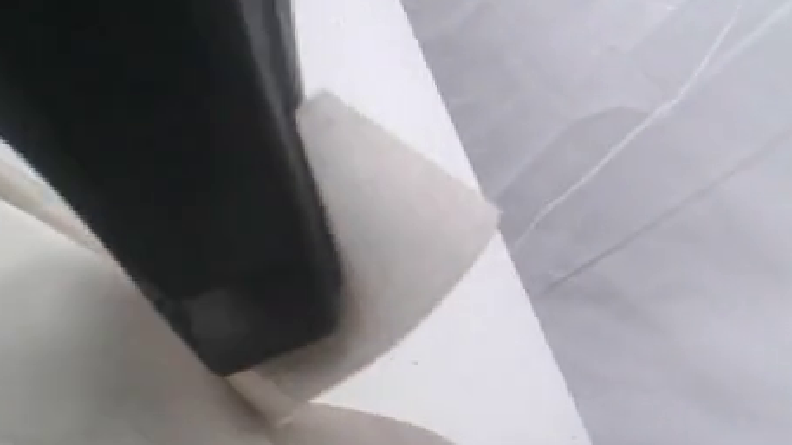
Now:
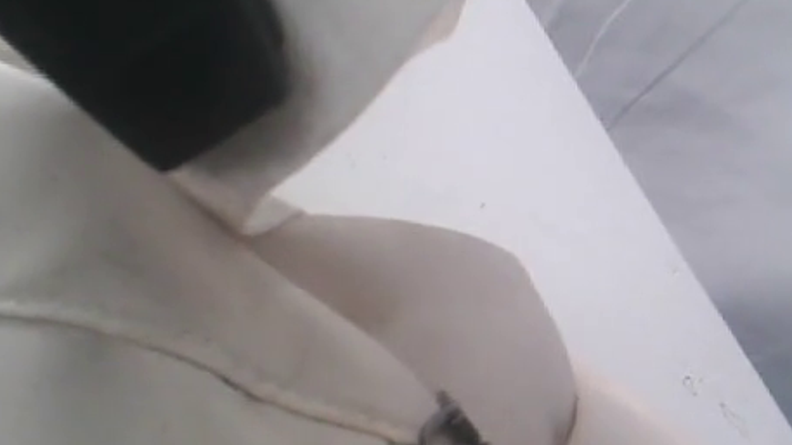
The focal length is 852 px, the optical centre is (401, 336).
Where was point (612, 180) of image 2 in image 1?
[536, 353]
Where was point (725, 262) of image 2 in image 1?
[627, 438]
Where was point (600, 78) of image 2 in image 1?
[535, 254]
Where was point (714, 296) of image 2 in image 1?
out of view
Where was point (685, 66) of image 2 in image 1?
[610, 259]
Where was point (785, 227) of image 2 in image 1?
[683, 417]
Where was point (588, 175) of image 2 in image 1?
[516, 345]
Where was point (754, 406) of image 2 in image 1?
out of view
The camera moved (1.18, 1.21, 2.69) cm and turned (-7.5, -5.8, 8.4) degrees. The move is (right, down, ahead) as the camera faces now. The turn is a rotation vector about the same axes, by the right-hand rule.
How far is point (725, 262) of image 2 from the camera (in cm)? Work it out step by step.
In image 1: (627, 438)
Lens distortion: small
Corrected for the turn = (627, 438) rotated by (7.5, 5.8, -8.4) degrees = (725, 286)
Disparity in y = 286 - 262 = 24 px
Pixels from centre = 286 - 336 = -50 px
Depth = (focal length × move down - pixels from centre × move ahead) / disparity = (852 × 1.21 - (-50) × 2.69) / 24 = (1030.92 - (-134.5)) / 24 = 1165.42 / 24 = 48.6 cm
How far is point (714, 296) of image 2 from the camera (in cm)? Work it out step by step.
In image 1: out of view, so can't triangulate
Depth ≈ 49.1 cm
